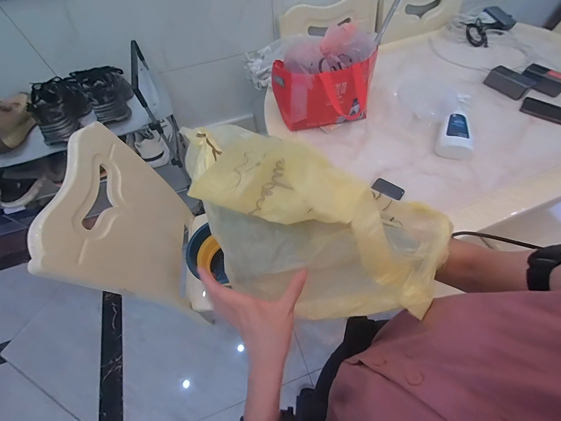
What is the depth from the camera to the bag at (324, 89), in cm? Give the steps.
Edge pixels: (271, 87), (372, 77)
Physical size across the view ~ 30.4 cm
Size in the image = sqrt((372 - 271)**2 + (87 - 77)**2) = 101 px
Focal length ~ 250 px
Distance from the camera = focal length * physical size / size in the image = 250 * 30.4 / 101 = 75.2 cm
